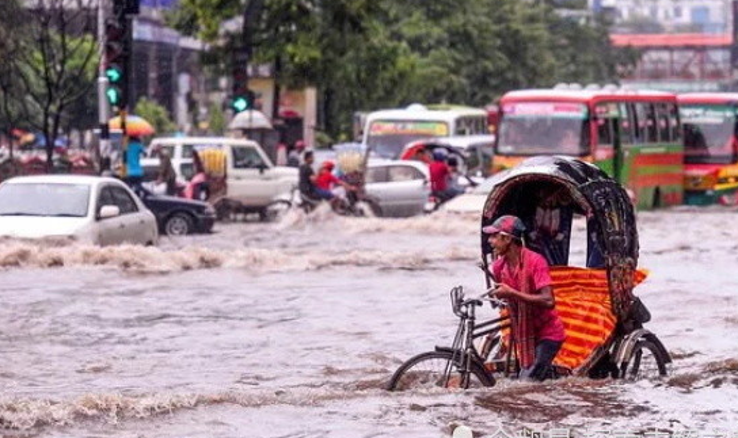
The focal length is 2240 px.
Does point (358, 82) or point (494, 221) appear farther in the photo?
point (358, 82)

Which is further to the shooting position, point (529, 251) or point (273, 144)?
point (273, 144)

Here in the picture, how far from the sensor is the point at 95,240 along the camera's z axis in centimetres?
2556

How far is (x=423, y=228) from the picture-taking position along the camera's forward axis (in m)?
35.7

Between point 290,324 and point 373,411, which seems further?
point 290,324

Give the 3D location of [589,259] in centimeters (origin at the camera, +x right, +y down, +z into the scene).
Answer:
(151, 28, 1535)

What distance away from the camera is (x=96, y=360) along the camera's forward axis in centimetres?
1832

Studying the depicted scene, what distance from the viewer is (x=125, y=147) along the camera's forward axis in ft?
108

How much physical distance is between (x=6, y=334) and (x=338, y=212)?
59.7ft

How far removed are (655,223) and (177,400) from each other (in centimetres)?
2563

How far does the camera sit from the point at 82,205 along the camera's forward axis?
25.8 meters

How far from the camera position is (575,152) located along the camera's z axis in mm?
40041

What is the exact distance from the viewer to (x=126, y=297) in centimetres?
2379

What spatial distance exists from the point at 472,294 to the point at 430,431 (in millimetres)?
11129

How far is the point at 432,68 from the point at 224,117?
31.8ft

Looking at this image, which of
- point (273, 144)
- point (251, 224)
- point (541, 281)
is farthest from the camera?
point (273, 144)

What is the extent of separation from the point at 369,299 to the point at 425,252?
6115 mm

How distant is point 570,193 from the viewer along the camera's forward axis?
15258mm

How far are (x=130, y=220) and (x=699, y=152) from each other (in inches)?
884

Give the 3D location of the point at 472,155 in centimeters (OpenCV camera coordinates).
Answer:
(234, -144, 5037)

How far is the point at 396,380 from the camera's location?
14153 millimetres

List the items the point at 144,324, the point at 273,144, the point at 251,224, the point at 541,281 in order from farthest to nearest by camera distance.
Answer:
the point at 273,144 → the point at 251,224 → the point at 144,324 → the point at 541,281

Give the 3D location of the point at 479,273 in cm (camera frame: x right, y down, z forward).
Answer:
(135, 66, 2731)
